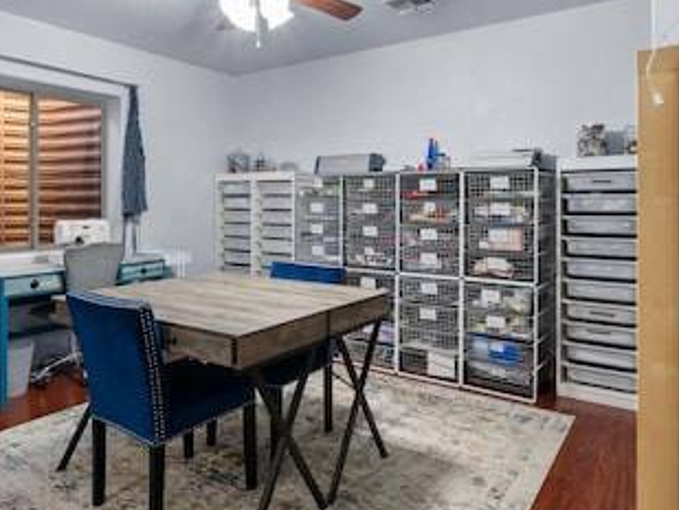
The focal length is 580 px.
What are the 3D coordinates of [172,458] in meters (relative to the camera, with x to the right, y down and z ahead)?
(-0.77, 0.92, 2.62)

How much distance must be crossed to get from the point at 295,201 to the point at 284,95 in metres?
1.16

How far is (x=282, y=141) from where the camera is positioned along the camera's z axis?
5164 millimetres

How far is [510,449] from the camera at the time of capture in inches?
115

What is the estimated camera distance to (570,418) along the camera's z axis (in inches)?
132

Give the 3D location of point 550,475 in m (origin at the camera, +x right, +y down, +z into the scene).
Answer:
(0.89, 0.95, 2.68)

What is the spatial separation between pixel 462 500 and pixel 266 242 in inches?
112

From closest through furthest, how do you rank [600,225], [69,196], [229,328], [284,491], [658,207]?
[658,207] < [229,328] < [284,491] < [600,225] < [69,196]

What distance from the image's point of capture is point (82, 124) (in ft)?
14.4

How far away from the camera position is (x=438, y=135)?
4.43 metres

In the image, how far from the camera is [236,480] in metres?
2.47

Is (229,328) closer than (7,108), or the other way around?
(229,328)

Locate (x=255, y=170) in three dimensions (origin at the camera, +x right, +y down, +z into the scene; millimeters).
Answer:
(-774, -769, 5150)

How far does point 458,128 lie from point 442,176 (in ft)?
1.99

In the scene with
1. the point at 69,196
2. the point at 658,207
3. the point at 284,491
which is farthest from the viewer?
the point at 69,196

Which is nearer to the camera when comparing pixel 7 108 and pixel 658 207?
pixel 658 207

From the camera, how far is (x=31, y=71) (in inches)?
147

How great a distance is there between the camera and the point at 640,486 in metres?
1.61

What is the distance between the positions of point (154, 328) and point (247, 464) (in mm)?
870

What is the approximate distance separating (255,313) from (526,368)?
2.15m

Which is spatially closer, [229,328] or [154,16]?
[229,328]

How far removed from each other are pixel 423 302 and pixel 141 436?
8.09 feet

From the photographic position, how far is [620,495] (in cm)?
252
